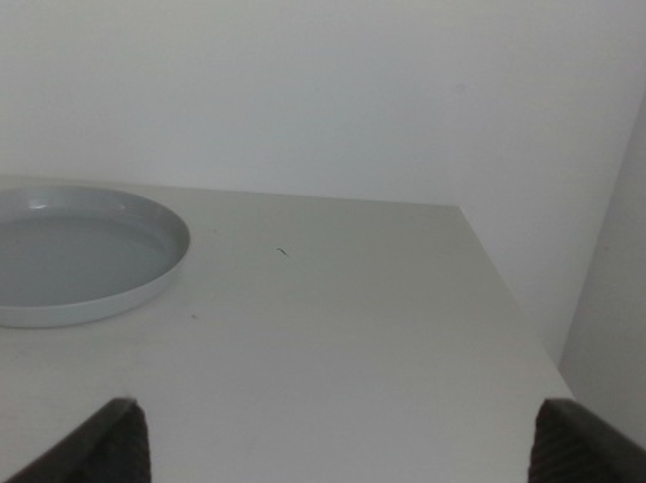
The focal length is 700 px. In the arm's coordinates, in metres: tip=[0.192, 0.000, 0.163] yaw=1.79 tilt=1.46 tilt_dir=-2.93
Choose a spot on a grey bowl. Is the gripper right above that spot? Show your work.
Grey bowl: pixel (45, 258)
Where the gripper would land: below the image
Offset right in the image ~ -0.182 m
Offset up in the image ~ 0.352 m
Image right, in the arm's axes = (cos(yaw), sin(yaw)) = (cos(1.79), sin(1.79)) = (-0.217, 0.976)
Image up, in the arm's axes = (-sin(yaw), cos(yaw)) = (-0.976, -0.217)
Move = offset right * image right + offset up * image up = -0.182 * (-0.217, 0.976) + 0.352 * (-0.976, -0.217) = (-0.304, -0.254) m
Goal = tip + move = (0.192, 0.000) + (-0.304, -0.254) = (-0.112, -0.254) m
Length of the move = sqrt((-0.304)**2 + (-0.254)**2) = 0.396 m
Lined up (within 0.02 m)? 0.396 >= 0.02, so no
